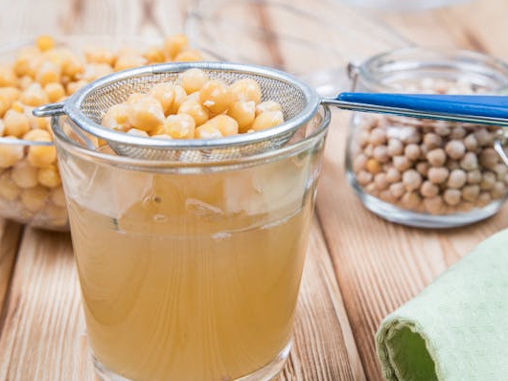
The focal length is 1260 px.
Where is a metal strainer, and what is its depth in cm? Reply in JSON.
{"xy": [290, 104], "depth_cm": 46.6}
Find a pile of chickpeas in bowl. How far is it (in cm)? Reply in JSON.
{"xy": [8, 123], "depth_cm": 53.5}
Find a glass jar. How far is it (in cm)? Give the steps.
Pixel: (428, 146)
Edge pixels: (428, 227), (432, 49)
Size in the image = sqrt((432 - 428)^2 + (227 - 49)^2) = 178 px
True size: about 8.1 cm
Distance = focal length * true size / size in the image = 1260 * 8.1 / 178 = 57.3 cm
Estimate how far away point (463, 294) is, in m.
0.475
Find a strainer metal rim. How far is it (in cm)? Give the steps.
Pixel: (192, 144)
Edge pixels: (63, 111), (320, 101)
Size in the image = sqrt((320 - 63)^2 + (111 - 101)^2) = 257 px
True size: about 9.0 cm
Distance = focal length * true size / size in the image = 1260 * 9.0 / 257 = 44.1 cm
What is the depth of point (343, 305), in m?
0.521
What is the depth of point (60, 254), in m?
0.554
